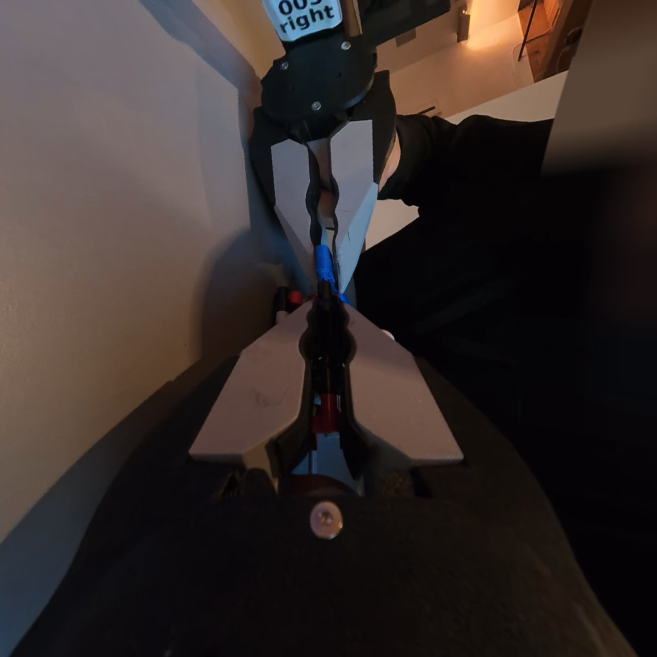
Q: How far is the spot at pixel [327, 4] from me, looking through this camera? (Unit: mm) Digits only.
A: 153
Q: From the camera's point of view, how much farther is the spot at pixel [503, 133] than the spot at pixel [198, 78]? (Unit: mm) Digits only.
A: 163
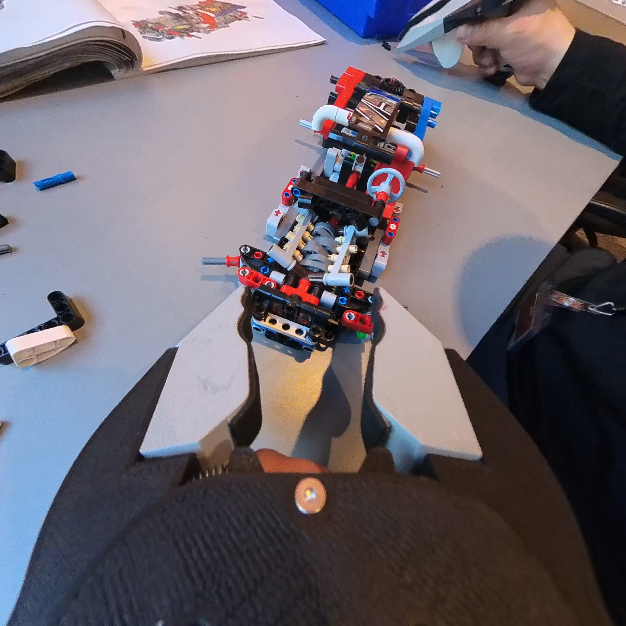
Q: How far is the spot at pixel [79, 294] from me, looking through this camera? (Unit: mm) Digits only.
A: 156
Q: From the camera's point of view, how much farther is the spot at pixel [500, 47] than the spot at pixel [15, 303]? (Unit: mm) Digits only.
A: 174
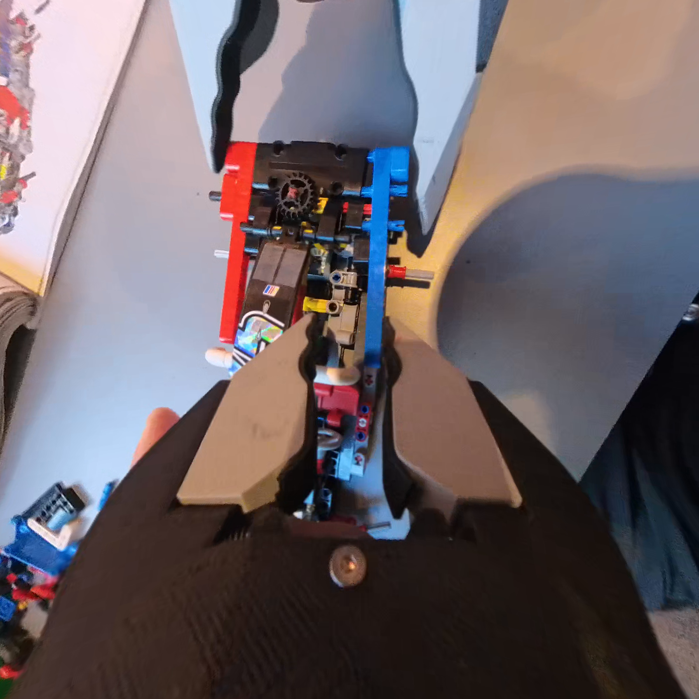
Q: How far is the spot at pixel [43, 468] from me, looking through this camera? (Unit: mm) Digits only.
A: 263
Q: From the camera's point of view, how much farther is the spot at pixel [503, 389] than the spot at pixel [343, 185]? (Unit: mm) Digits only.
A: 38
